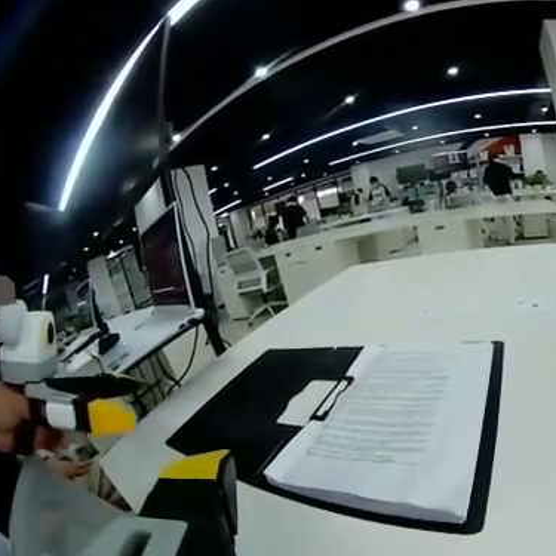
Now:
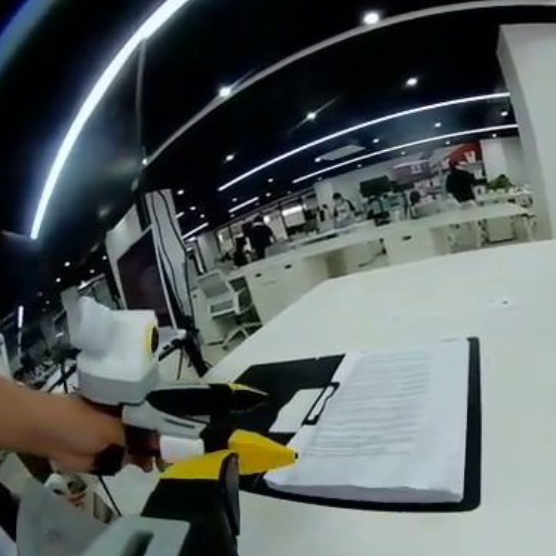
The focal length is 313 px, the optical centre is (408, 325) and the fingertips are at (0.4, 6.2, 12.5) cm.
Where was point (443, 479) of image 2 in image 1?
[448, 497]
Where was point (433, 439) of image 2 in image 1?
[443, 451]
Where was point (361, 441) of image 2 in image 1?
[367, 445]
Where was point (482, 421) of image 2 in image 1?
[497, 434]
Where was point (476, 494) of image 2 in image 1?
[481, 516]
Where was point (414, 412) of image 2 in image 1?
[427, 419]
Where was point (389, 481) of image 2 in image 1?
[392, 493]
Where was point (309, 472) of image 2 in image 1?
[311, 473]
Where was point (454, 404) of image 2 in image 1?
[470, 413]
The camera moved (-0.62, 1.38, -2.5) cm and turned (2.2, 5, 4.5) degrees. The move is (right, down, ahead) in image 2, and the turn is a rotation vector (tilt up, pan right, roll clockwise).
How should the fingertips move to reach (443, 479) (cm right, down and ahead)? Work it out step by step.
In image 1: (448, 497)
Lens distortion: too large to triangulate
Depth ~ 25.6 cm
Right of the camera ~ 3.1 cm
Down from the camera ~ 13.8 cm
Offset = (right, down, depth) - fingertips = (3.1, 13.8, 25.6) - (0.4, 6.2, 12.5) = (2.7, 7.6, 13.1) cm
Between the fingers? no
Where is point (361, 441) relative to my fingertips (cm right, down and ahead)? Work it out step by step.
In image 1: (367, 445)
Lens distortion: small
Without the rotation = (367, 445) rotated by (-2.2, -5, -4.5) degrees = (348, 465)
Parallax in y = 465 - 441 = 24 px
Pixels from centre = 465 - 325 = 140 px
Depth = (focal length * move down - pixels from centre * move ahead) / parallax = (313 * 1.38 - 140 * (-2.5)) / 24 = (431.94 - (-350)) / 24 = 781.94 / 24 = 32.6 cm
Right of the camera ~ -5.3 cm
Down from the camera ~ 12.8 cm
Offset = (right, down, depth) - fingertips = (-5.3, 12.8, 32.6) - (0.4, 6.2, 12.5) = (-5.7, 6.6, 20.1) cm
Between the fingers? no
